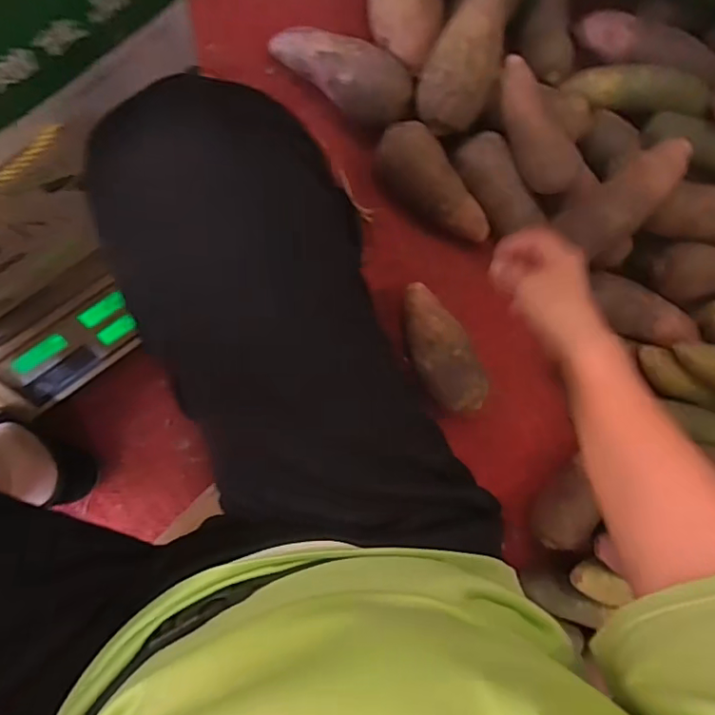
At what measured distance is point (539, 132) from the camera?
24.76 inches

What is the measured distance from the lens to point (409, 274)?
71.5cm

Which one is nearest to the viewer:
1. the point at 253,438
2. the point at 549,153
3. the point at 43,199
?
the point at 253,438

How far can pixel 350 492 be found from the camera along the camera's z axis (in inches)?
12.48

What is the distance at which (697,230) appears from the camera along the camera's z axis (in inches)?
25.33

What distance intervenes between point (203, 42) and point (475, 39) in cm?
34.8

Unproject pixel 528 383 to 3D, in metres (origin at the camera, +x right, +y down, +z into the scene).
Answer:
(0.233, 0.036, 0.722)

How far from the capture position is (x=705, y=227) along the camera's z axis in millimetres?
636

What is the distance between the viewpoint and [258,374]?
30.4 cm

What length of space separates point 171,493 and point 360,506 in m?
0.447

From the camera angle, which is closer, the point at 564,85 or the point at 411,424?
the point at 411,424

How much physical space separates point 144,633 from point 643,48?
0.851 meters

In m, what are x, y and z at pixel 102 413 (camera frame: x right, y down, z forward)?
(-0.312, 0.068, 0.645)

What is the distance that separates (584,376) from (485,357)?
35.6cm

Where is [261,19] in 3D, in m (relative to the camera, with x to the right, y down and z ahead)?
(-0.129, -0.457, 0.714)

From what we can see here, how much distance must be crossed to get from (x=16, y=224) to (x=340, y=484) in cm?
29.9

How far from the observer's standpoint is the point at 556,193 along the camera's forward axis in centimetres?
65.6

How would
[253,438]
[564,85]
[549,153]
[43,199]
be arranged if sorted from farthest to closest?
[564,85]
[549,153]
[43,199]
[253,438]

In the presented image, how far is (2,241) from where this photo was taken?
0.388 meters

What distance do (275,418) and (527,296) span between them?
238 mm

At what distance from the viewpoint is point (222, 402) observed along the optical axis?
30.3 centimetres

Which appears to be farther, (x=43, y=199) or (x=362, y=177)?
(x=362, y=177)
